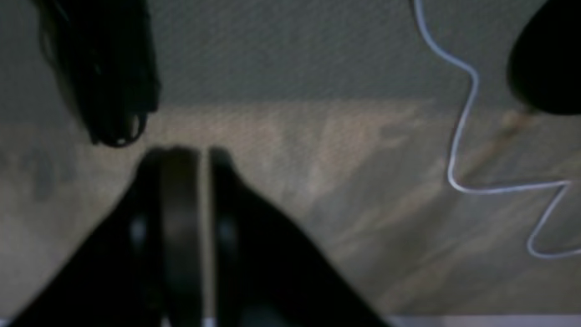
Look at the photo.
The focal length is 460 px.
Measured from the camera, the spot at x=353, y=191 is seven hundred ninety-two millimetres away.
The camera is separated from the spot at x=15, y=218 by seven hundred twenty-seven millimetres.
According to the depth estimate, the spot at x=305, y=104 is six hundred seventy-three millimetres from the camera.
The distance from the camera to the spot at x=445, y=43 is six hundred fifty-five millimetres.
